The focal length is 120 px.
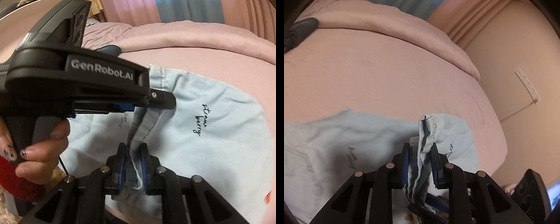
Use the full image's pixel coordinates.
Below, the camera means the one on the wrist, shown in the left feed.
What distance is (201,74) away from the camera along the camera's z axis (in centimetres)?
29.7

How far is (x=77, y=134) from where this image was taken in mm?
210

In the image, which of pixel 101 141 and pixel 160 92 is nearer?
pixel 160 92

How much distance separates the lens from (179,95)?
0.14 meters

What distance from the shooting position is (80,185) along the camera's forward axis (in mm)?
61

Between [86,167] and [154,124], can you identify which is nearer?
[154,124]

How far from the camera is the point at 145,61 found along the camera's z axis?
47.3cm

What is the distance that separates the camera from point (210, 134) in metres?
0.12

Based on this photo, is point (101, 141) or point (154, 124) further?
point (101, 141)

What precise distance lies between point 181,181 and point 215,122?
0.09 m

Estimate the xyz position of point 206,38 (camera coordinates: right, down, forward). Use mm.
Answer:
(344, -368, 437)

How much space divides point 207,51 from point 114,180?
0.59m

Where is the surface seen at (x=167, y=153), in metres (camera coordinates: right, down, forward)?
(0.033, 0.046, 0.123)

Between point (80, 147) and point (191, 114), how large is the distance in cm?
18.2

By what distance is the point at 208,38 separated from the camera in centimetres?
43.1

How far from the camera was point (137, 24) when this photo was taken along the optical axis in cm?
126.5

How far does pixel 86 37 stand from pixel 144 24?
0.80 metres

